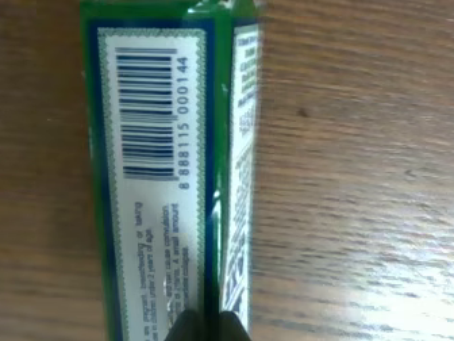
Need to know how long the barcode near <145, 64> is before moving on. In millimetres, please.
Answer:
23 millimetres
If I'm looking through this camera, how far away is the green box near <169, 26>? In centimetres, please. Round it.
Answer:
7 centimetres
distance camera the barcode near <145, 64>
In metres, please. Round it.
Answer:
0.07 metres
